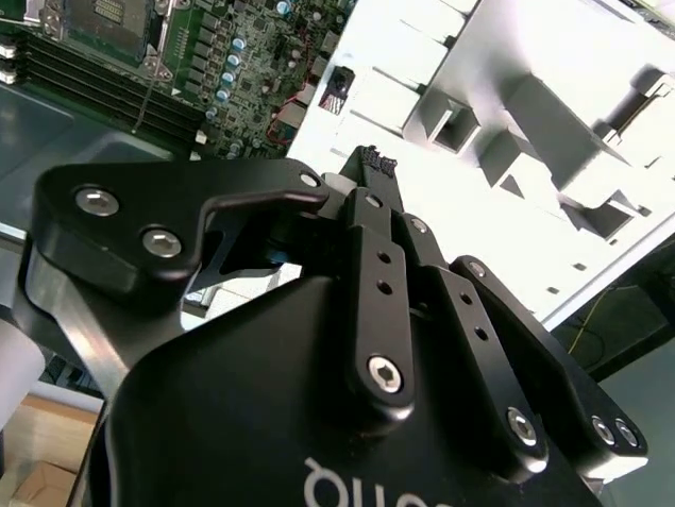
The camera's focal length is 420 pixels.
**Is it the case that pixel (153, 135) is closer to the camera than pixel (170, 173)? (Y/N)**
N.

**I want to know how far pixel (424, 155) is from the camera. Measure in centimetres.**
37.5cm.

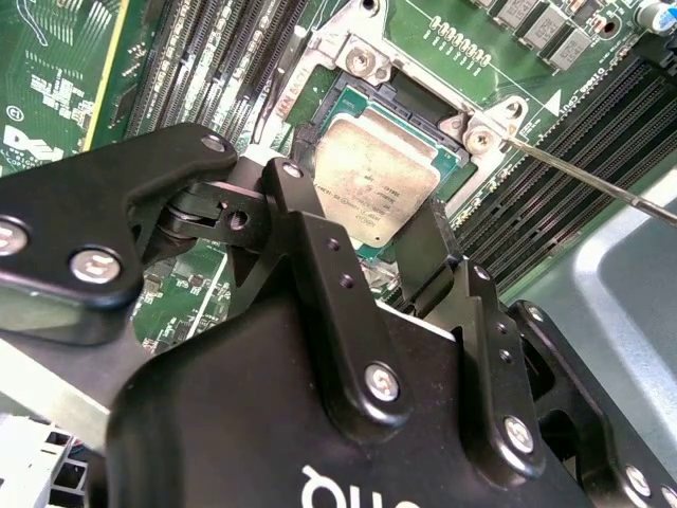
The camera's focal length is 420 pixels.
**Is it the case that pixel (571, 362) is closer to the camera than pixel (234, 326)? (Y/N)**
N.

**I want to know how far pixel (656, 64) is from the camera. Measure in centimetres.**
11.8cm.

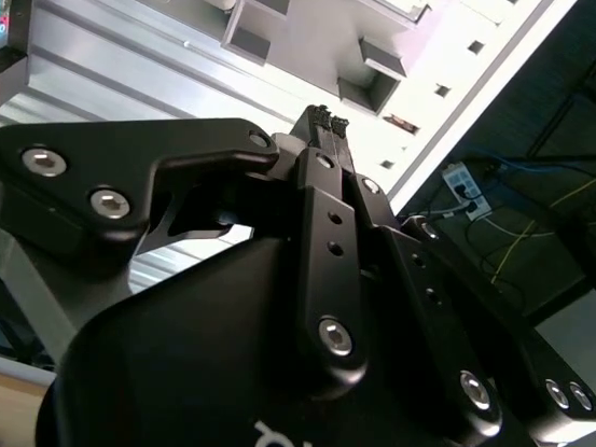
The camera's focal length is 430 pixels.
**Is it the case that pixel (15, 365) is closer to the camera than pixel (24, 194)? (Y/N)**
N.

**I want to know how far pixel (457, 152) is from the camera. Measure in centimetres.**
131.5cm.

